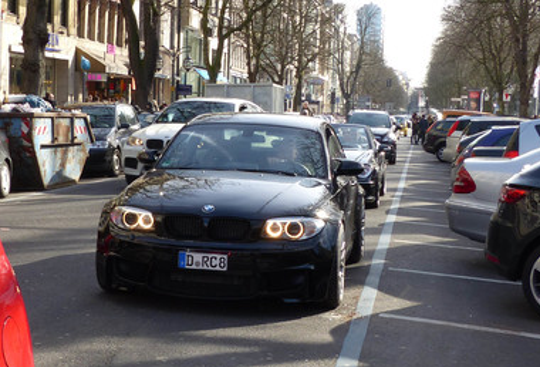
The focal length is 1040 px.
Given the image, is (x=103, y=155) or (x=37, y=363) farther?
(x=103, y=155)

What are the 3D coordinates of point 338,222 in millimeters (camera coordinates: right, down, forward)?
(536, 305, 8180)

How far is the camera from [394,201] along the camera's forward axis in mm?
20782

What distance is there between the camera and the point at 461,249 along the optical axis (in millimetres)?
13330

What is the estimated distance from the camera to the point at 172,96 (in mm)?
70315

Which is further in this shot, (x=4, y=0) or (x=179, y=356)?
(x=4, y=0)

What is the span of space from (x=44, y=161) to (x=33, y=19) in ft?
21.7

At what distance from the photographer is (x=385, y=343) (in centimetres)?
726

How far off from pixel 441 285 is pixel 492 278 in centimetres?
100

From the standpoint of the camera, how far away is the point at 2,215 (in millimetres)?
14350

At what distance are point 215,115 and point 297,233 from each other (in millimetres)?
2708

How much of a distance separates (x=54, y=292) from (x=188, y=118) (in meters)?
13.5

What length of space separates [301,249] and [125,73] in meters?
47.4

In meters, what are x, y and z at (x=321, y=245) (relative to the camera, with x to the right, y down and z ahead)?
(0.39, 0.46, 7.80)

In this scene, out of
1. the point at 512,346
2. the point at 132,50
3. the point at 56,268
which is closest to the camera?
the point at 512,346

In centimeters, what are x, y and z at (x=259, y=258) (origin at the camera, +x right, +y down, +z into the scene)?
(-8, 54, 758)

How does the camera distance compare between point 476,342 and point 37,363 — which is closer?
point 37,363

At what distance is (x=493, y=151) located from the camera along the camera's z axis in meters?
18.9

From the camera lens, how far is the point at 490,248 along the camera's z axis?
9036mm

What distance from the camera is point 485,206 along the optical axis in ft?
37.4

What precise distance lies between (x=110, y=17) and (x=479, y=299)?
49.0m

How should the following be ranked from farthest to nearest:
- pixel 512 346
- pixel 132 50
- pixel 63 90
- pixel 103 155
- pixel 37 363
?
1. pixel 63 90
2. pixel 132 50
3. pixel 103 155
4. pixel 512 346
5. pixel 37 363

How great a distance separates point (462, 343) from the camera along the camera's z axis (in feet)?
24.5
